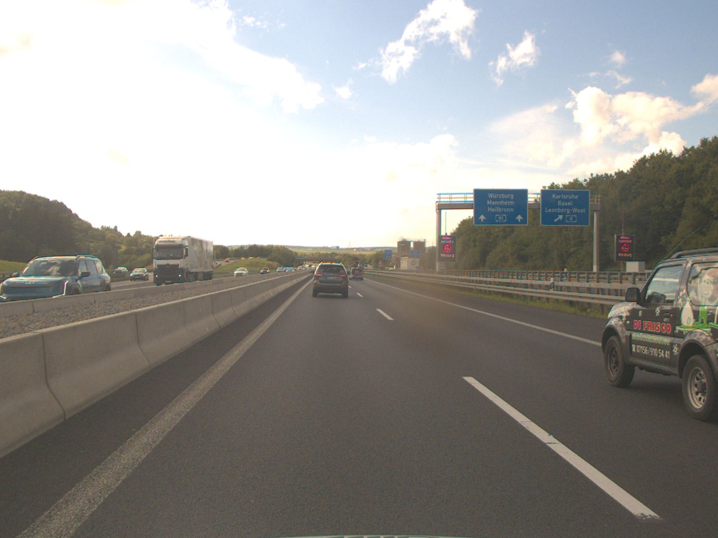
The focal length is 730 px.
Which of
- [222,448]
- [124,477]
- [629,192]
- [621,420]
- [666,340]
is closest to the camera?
[124,477]

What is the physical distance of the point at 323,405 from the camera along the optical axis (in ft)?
26.6

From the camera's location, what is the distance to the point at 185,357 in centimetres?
1199

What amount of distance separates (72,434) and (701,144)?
2887 inches

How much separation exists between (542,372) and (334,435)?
17.3 feet

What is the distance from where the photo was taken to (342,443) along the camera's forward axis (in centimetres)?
640

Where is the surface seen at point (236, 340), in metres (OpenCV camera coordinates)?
(-2.48, 1.39, 14.86)

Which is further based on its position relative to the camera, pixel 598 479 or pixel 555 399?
pixel 555 399

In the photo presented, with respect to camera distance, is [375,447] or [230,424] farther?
[230,424]

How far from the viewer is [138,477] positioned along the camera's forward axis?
5233 mm

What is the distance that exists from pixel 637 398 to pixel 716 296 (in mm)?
1521

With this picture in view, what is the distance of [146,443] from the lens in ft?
20.7

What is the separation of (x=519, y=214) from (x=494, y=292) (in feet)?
105

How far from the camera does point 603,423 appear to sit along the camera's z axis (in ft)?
24.6

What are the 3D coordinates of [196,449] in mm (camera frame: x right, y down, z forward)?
(-1373, 1448, 6146)

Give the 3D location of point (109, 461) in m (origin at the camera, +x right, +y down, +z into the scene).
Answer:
(-1.92, 1.41, 5.59)

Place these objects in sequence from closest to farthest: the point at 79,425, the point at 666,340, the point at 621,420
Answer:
the point at 79,425 < the point at 621,420 < the point at 666,340

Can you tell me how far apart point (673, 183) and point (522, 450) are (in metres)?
72.1

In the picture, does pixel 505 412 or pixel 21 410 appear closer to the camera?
pixel 21 410

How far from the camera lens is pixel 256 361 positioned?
38.6 feet

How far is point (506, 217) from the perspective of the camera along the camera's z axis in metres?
74.0

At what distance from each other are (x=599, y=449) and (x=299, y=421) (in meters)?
2.82

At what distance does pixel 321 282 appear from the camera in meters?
35.9
